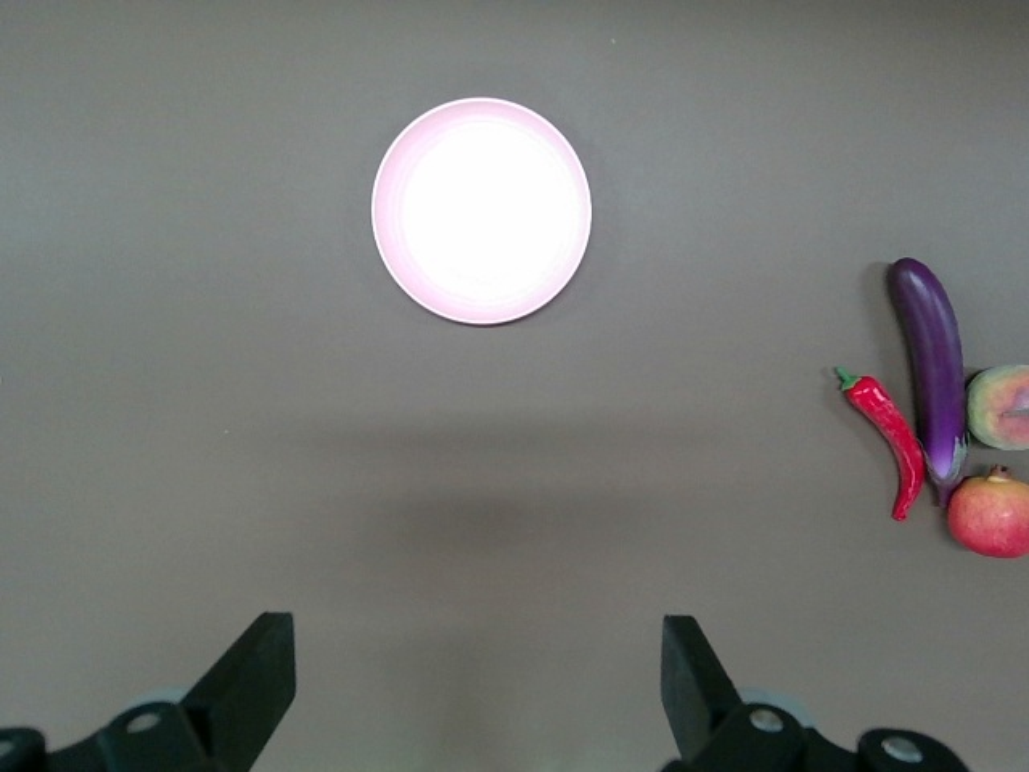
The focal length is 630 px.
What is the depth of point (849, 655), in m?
0.657
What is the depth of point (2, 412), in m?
0.611
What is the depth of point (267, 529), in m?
0.632
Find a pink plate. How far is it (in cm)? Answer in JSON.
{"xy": [479, 197], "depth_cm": 57.2}
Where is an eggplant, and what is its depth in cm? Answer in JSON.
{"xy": [923, 306], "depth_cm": 56.3}
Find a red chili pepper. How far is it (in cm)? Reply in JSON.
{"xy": [865, 393], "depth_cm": 59.0}
